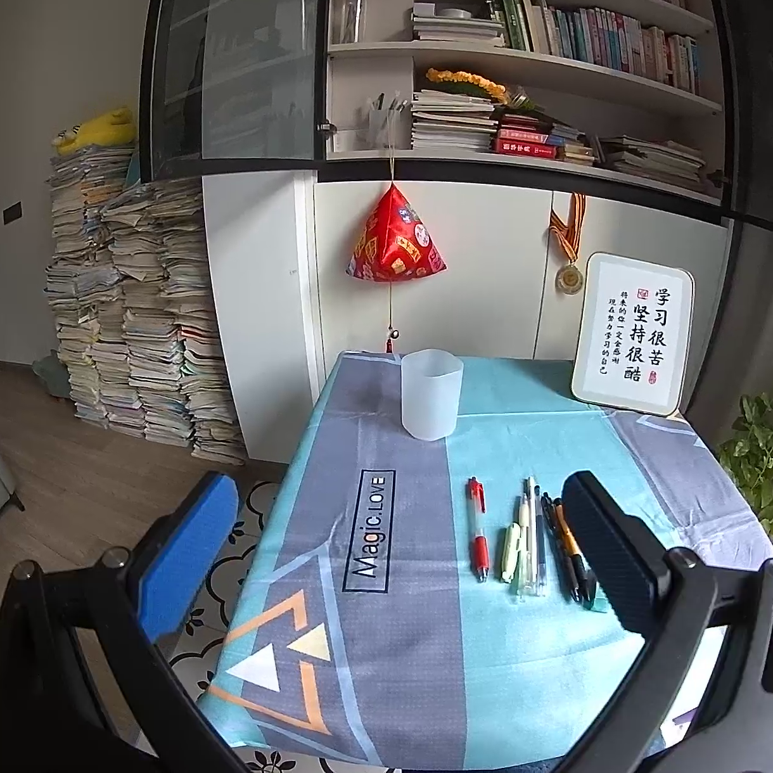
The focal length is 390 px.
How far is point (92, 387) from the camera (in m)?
1.148
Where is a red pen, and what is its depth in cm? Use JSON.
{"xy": [477, 536], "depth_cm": 34.9}
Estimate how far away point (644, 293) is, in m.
0.524
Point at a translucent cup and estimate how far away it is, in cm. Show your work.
Position in the image: (431, 393)
Endpoints: (432, 349), (432, 441)
Apparent span = 441 - 349 = 92 px
Real span: about 11.6 cm
Distance = focal length * real span / apparent span = 390 * 11.6 / 92 = 49.2 cm
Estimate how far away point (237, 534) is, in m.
0.902
